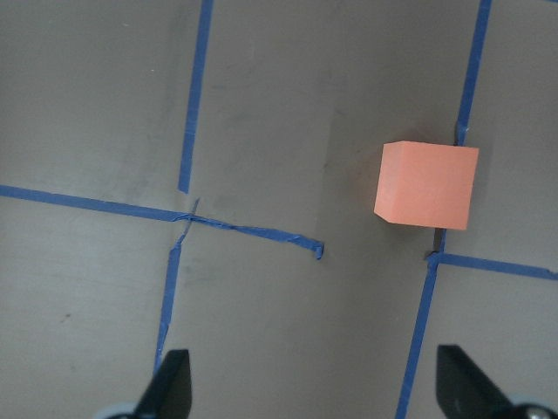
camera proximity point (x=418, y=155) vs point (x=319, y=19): point (x=418, y=155)
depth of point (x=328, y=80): 354 millimetres
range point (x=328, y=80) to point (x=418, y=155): 108 millimetres
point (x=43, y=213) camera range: 371 millimetres
